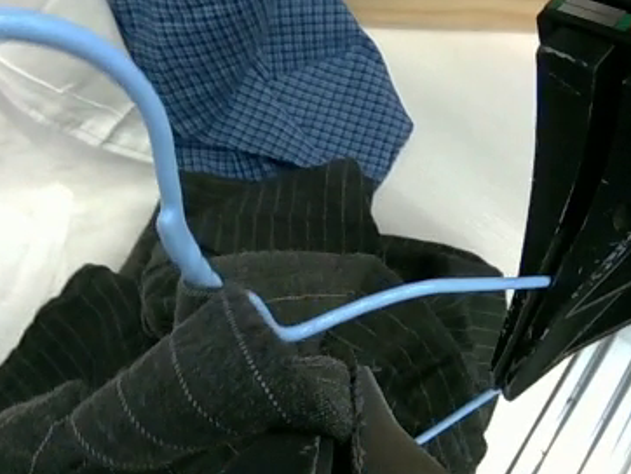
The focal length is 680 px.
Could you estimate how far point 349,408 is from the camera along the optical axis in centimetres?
11.5

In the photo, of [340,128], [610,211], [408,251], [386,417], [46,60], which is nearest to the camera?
[386,417]

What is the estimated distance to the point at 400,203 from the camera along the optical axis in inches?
22.64

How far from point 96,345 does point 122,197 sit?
0.427 ft

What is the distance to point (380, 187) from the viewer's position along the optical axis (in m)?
0.578

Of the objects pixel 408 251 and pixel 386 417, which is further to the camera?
pixel 408 251

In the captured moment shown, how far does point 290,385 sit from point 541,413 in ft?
1.520

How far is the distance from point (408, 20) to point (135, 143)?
0.927 ft

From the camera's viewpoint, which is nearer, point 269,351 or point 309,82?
point 269,351

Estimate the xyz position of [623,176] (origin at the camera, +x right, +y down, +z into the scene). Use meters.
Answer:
(0.090, -0.018, 0.198)

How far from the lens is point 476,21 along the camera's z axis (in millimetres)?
640

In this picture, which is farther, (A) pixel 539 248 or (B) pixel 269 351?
(A) pixel 539 248

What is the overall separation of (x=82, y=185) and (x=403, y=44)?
1.015 feet

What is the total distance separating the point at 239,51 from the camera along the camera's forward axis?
463mm

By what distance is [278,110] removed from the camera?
22.14 inches

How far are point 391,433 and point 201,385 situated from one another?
0.034 m

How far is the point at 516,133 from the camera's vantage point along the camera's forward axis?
61.6 cm

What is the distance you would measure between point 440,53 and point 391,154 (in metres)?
0.126

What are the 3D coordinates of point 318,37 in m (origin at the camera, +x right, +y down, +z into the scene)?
(0.003, -0.163, 0.577)

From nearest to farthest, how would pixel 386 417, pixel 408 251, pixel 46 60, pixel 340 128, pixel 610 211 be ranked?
pixel 386 417 → pixel 610 211 → pixel 46 60 → pixel 408 251 → pixel 340 128

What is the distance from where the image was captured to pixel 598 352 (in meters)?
0.546

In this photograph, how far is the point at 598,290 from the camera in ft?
0.734

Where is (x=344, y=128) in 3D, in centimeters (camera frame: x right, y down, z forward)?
(2.4, -8.9, 57.5)
